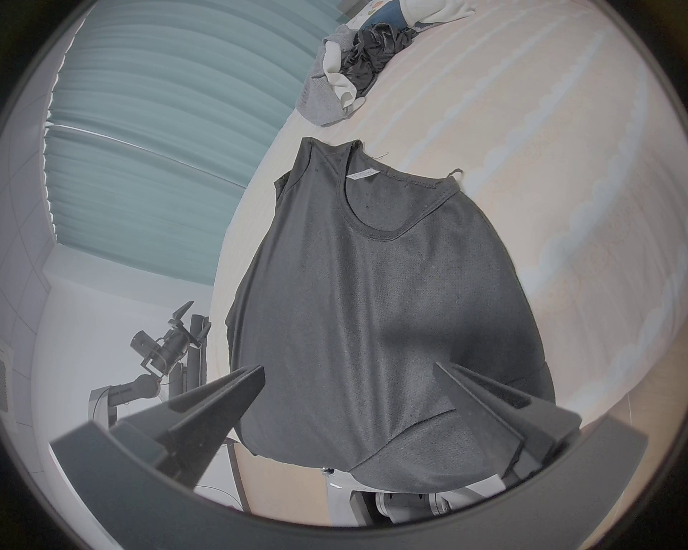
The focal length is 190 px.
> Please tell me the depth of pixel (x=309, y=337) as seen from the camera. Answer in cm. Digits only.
21.5
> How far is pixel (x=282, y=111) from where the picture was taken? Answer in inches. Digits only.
43.2
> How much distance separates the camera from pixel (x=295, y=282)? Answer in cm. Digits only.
26.8
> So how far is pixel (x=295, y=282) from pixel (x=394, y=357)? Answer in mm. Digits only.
182
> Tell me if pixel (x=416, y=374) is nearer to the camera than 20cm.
Yes
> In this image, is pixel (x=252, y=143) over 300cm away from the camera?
No
